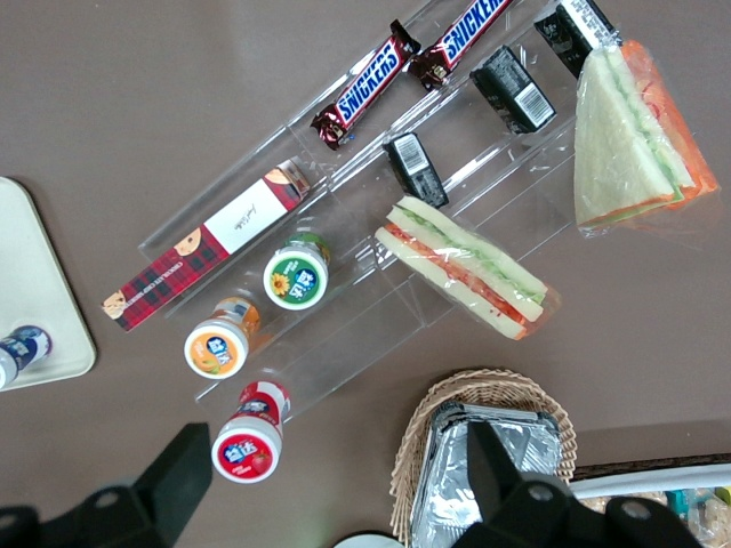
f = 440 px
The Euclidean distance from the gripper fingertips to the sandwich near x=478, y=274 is 0.204 m.
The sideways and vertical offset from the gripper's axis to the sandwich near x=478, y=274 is 0.089 m right and 0.031 m up.
